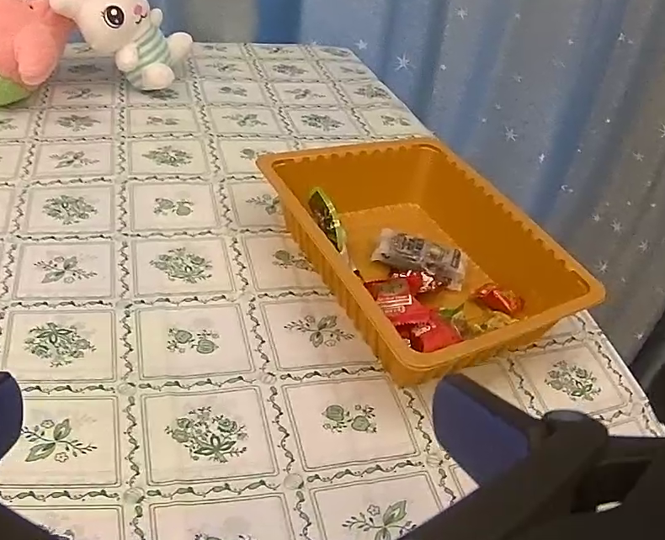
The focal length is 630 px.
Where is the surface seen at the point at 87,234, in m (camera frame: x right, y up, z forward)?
(-0.215, 0.031, 0.527)

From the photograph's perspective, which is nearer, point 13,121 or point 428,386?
point 428,386

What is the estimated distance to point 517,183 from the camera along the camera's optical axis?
3.877ft

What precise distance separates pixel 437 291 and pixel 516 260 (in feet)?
0.262

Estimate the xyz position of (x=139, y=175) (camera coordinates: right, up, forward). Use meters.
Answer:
(-0.194, 0.095, 0.609)

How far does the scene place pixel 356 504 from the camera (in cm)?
37.9

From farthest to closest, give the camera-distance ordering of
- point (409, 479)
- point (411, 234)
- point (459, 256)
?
point (411, 234) > point (459, 256) > point (409, 479)

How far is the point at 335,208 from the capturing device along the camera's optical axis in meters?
0.612

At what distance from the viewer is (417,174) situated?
2.119 feet

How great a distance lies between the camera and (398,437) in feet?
1.392

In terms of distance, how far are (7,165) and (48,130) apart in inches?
3.21

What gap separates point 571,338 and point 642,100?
88.4 cm

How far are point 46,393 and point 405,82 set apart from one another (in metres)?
0.916

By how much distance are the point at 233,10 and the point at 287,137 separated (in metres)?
0.336

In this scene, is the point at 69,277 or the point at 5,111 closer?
the point at 69,277

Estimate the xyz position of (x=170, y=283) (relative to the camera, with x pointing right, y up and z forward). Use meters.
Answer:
(-0.131, -0.011, 0.500)

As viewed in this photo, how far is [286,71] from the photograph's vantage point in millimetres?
880

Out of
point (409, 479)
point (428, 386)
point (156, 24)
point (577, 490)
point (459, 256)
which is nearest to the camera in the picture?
point (577, 490)

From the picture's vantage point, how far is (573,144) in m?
1.217

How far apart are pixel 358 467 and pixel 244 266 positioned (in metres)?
0.210

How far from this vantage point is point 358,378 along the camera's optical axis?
460 millimetres

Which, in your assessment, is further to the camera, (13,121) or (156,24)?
(156,24)

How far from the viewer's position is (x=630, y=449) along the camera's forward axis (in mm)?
89
